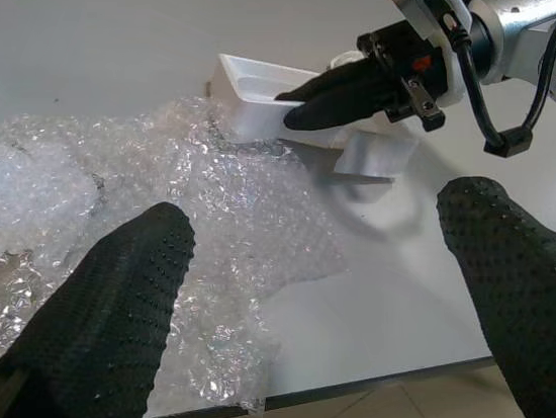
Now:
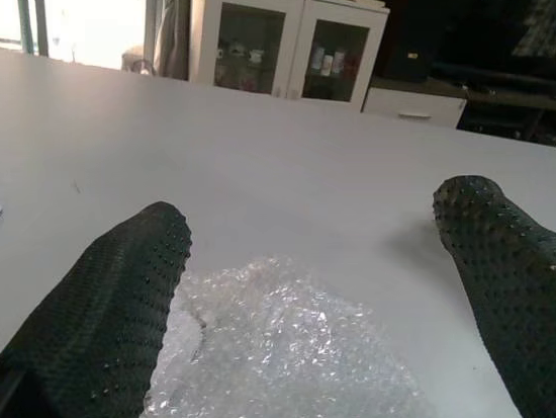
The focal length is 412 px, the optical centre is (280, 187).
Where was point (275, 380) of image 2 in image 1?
hidden
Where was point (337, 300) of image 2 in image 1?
[247, 146]
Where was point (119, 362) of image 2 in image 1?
on the gripper
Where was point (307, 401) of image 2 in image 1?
[223, 247]
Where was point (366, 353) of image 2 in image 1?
[282, 197]
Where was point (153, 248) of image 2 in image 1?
on the gripper
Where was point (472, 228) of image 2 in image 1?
on the gripper
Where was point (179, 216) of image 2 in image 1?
on the gripper
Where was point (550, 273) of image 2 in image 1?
on the gripper
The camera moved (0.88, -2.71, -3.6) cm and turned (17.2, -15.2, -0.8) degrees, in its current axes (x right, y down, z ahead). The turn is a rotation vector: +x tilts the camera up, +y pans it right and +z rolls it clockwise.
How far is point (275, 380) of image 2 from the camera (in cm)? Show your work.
Match in image 1: hidden, so can't triangulate
Estimated depth ≈ 23.0 cm
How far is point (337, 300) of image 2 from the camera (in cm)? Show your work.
Match in image 1: (247, 146)
Lens distortion: small
Corrected for the turn = (247, 146) rotated by (-17.2, 15.2, 0.8) degrees = (358, 272)
Parallax in y = 272 - 300 = -28 px
Pixels from centre = 272 - 187 = 85 px
Depth = (focal length * move down - pixels from centre * move ahead) / parallax = (412 * (-2.71) - 85 * (-3.6)) / (-28) = (-1116.52 - (-306)) / (-28) = -810.52 / (-28) = 28.9 cm
